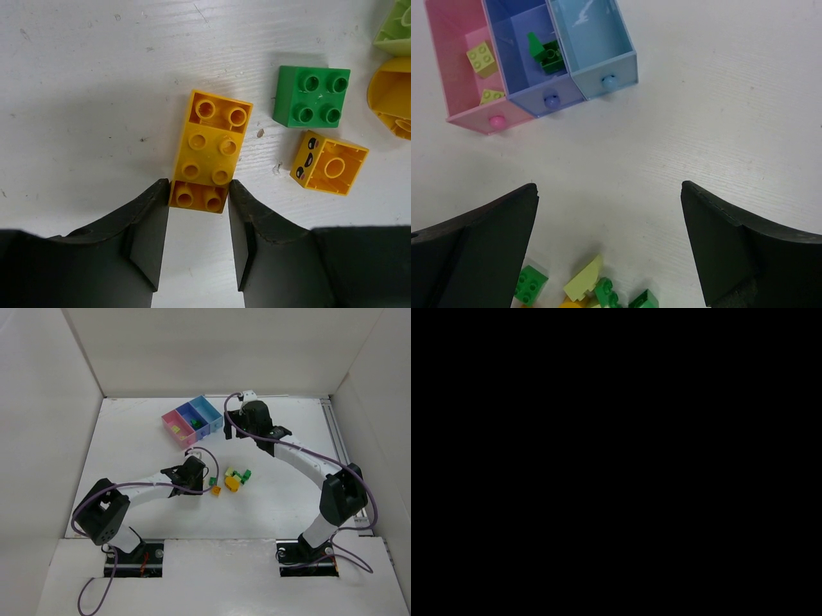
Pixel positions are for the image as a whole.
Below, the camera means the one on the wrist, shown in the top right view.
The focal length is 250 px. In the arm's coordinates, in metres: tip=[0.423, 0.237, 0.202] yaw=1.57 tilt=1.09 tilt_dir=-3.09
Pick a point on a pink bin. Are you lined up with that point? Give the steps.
Pink bin: pixel (453, 39)
Where the gripper would land if lowered vertically: (629, 200)
Offset right in the picture ~ -0.230 m
Offset up in the picture ~ 0.216 m
Picture right, in the arm's axes = (cos(yaw), sin(yaw)) = (cos(1.57), sin(1.57)) = (0.001, 1.000)
Picture up, in the arm's axes = (-sin(yaw), cos(yaw)) = (-1.000, 0.001)
Move = offset right * picture right + offset up * picture up = -0.230 * (0.001, 1.000) + 0.216 * (-1.000, 0.001) = (-0.216, -0.230) m
New position = tip + move = (0.423, 0.237) + (-0.216, -0.230) = (0.207, 0.007) m
Distance to move = sqrt((-0.216)**2 + (-0.230)**2) = 0.316 m
Lined up (within 0.02 m)? 0.316 >= 0.02, so no
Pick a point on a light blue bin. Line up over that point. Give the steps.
Light blue bin: pixel (597, 45)
Where the gripper would land if lowered vertically: (629, 200)
Offset right in the picture ~ -0.038 m
Offset up in the picture ~ 0.209 m
Picture right, in the arm's axes = (cos(yaw), sin(yaw)) = (cos(1.57), sin(1.57)) = (0.001, 1.000)
Picture up, in the arm's axes = (-sin(yaw), cos(yaw)) = (-1.000, 0.001)
Move = offset right * picture right + offset up * picture up = -0.038 * (0.001, 1.000) + 0.209 * (-1.000, 0.001) = (-0.209, -0.038) m
New position = tip + move = (0.423, 0.237) + (-0.209, -0.038) = (0.214, 0.199) m
Distance to move = sqrt((-0.209)**2 + (-0.038)**2) = 0.212 m
Already lined up (within 0.02 m)? 0.212 >= 0.02, so no
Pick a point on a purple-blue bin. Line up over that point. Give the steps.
Purple-blue bin: pixel (507, 25)
Where the gripper would land if lowered vertically: (629, 200)
Offset right in the picture ~ -0.160 m
Offset up in the picture ~ 0.237 m
Picture right, in the arm's axes = (cos(yaw), sin(yaw)) = (cos(1.57), sin(1.57)) = (0.001, 1.000)
Picture up, in the arm's axes = (-sin(yaw), cos(yaw)) = (-1.000, 0.001)
Move = offset right * picture right + offset up * picture up = -0.160 * (0.001, 1.000) + 0.237 * (-1.000, 0.001) = (-0.237, -0.160) m
New position = tip + move = (0.423, 0.237) + (-0.237, -0.160) = (0.186, 0.077) m
Distance to move = sqrt((-0.237)**2 + (-0.160)**2) = 0.286 m
Already lined up (within 0.02 m)? 0.286 >= 0.02, so no
